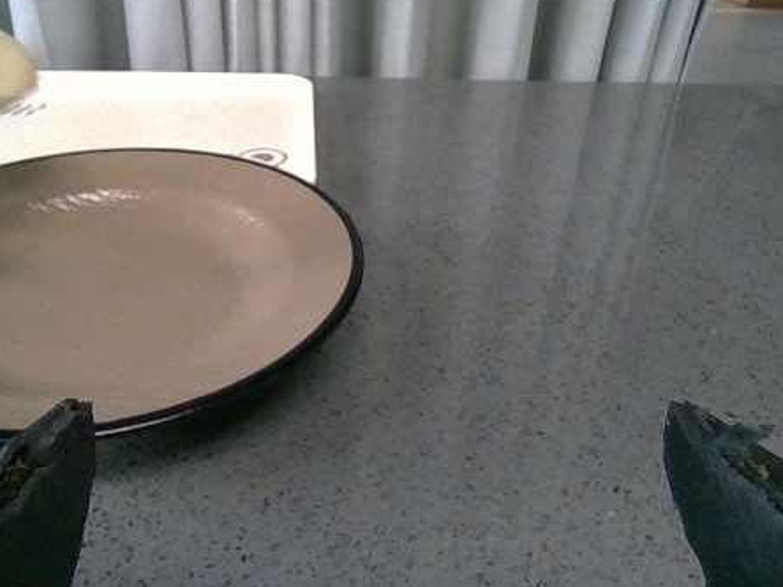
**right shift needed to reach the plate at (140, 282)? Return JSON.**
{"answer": false}

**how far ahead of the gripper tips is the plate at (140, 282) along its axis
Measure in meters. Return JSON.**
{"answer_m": 0.210}

